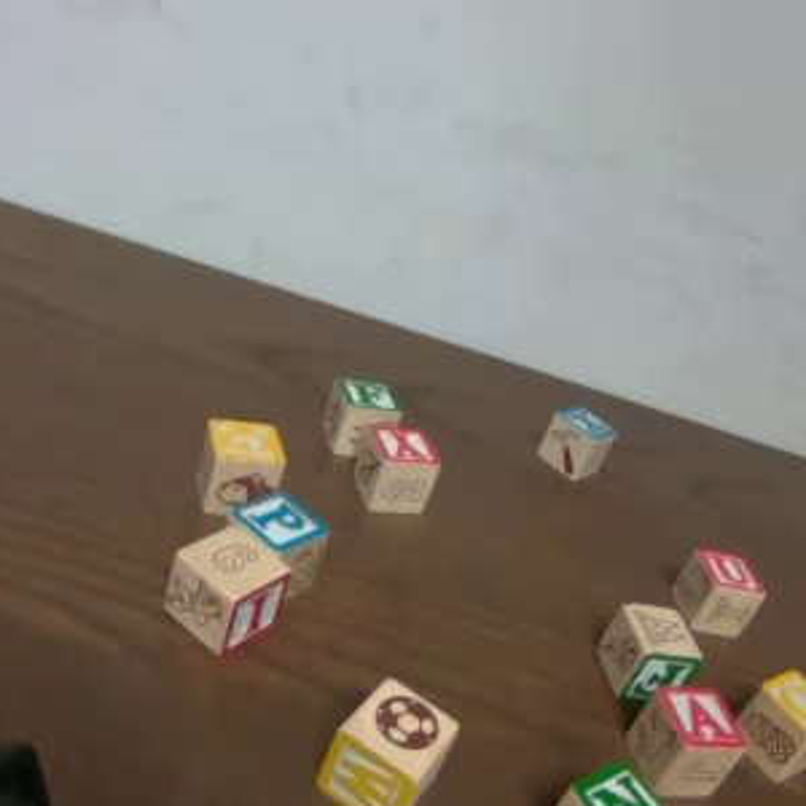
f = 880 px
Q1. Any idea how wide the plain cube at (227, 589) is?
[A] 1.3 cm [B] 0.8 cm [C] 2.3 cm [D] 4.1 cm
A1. D

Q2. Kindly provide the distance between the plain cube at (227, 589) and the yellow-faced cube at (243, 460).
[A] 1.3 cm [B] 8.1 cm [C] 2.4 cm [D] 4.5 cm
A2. B

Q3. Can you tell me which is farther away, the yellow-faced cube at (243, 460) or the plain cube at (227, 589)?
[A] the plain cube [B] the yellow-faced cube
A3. B

